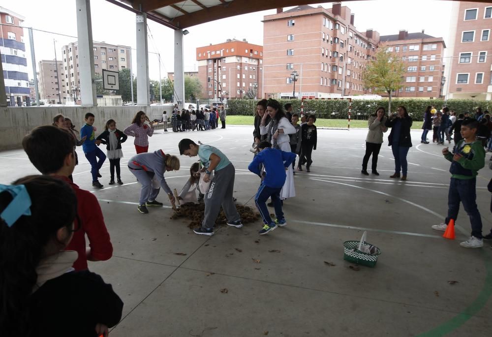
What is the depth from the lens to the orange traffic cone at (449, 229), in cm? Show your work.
Edges: (450, 219), (450, 239)
Physical size across the line of sight ≈ 30.8 cm
Size in pixels = 239 − 219 = 20 px
Focal length ≈ 310 px
Depth = focal length × physical size ÷ size in pixels = 310 × 30.8 ÷ 20 = 477.4 cm
